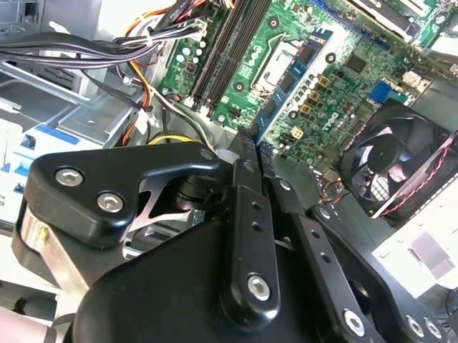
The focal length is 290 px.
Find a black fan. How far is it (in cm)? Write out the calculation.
Position in the image: (395, 153)
Edge pixels: (358, 201), (422, 117)
Size in pixels = sqrt((422 - 358)^2 + (201 - 117)^2) = 106 px
Physical size: about 9.2 cm
Depth = focal length * physical size / size in pixels = 290 * 9.2 / 106 = 25.2 cm
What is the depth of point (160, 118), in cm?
35.3
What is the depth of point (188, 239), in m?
0.08
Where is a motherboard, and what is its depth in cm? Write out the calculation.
Position in the image: (363, 49)
Edge pixels: (162, 85), (429, 85)
Size in pixels = 429 - 162 = 267 px
Physical size: about 28.6 cm
Depth = focal length * physical size / size in pixels = 290 * 28.6 / 267 = 31.1 cm
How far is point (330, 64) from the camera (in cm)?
31.5
